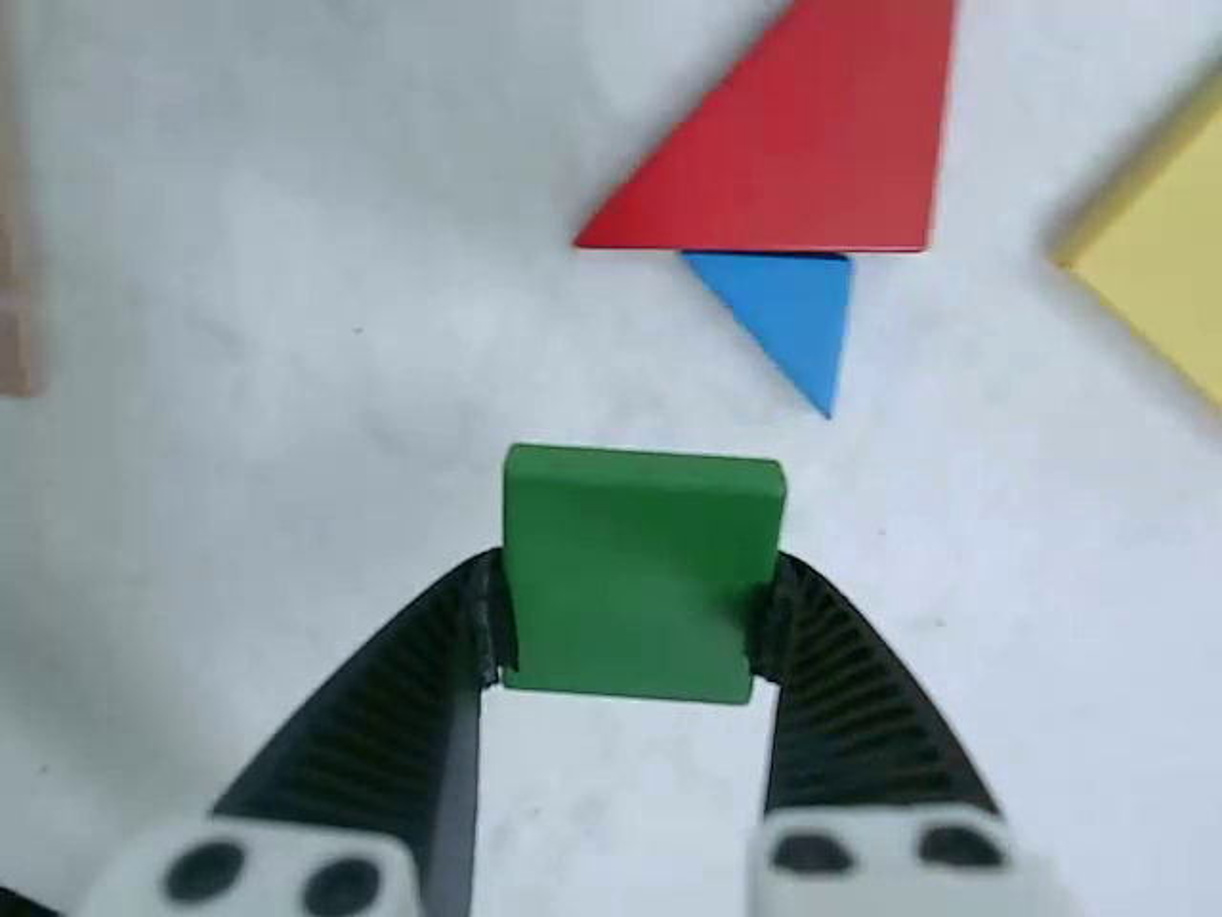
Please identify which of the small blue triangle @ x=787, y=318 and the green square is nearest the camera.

the green square

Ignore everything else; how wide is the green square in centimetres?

3.9 cm

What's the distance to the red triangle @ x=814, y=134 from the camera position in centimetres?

15.9 cm

